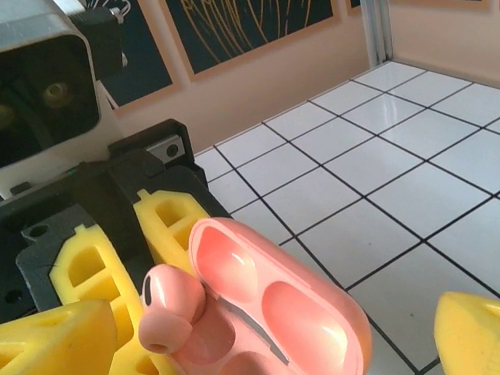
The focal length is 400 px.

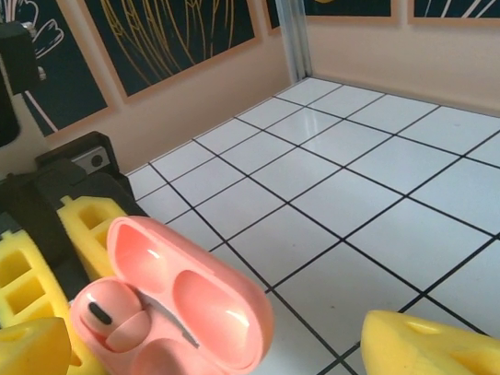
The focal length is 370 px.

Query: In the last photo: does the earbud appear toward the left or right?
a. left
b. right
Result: a
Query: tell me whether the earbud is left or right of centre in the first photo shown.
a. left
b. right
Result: a
